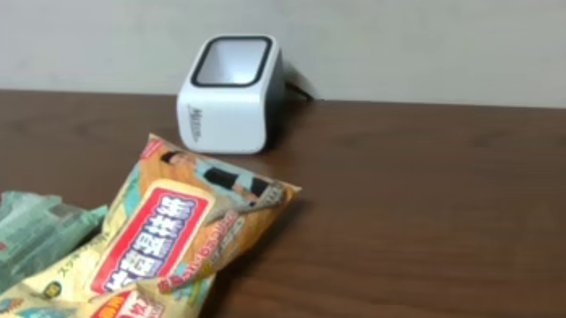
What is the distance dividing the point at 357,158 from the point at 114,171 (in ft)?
0.763

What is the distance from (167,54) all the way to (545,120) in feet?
1.468

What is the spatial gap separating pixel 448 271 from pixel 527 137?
0.221 metres

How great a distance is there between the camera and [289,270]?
37.0 centimetres

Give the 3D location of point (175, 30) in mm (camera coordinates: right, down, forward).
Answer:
(-123, -151, 653)

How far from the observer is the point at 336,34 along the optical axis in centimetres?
59.0

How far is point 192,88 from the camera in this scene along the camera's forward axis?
0.521m

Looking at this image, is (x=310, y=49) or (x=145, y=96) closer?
(x=310, y=49)

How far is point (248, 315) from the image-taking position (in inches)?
13.27

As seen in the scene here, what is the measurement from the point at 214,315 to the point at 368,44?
35.8 cm

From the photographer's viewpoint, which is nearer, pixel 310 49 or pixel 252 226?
pixel 252 226

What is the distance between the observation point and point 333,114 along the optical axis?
0.593 meters

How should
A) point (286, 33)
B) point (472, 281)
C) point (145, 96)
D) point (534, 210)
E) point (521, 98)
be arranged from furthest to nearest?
point (145, 96) → point (286, 33) → point (521, 98) → point (534, 210) → point (472, 281)

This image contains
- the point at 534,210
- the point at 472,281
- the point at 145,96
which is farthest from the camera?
the point at 145,96

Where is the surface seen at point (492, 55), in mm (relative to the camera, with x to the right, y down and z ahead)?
(224, -111, 542)

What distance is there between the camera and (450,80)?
570 millimetres

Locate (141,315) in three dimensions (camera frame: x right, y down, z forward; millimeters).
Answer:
(-74, 84, 292)

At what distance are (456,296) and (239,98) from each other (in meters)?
0.275

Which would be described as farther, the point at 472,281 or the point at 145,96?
the point at 145,96

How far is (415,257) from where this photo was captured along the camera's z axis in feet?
1.187

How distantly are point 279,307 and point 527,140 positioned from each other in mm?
304

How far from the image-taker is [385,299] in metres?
0.331

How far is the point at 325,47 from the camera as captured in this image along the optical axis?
602mm
